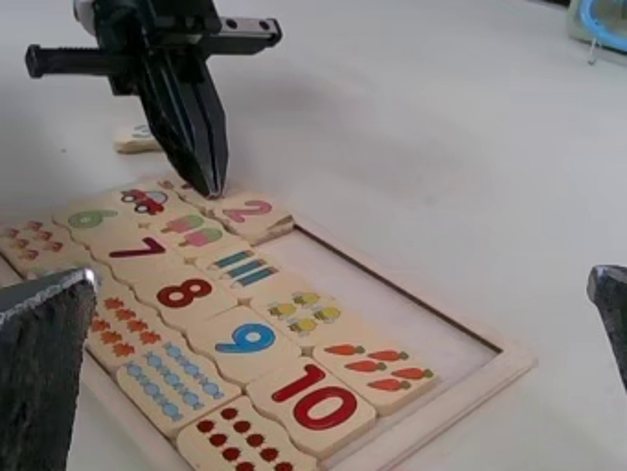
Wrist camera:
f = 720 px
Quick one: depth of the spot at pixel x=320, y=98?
approximately 45.7 cm
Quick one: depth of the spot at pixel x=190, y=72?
approximately 33.6 cm
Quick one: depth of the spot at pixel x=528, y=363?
approximately 24.7 cm
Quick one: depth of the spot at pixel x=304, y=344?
approximately 24.4 cm
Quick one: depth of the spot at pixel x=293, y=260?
approximately 29.6 cm
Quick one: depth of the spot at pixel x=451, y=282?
approximately 28.6 cm
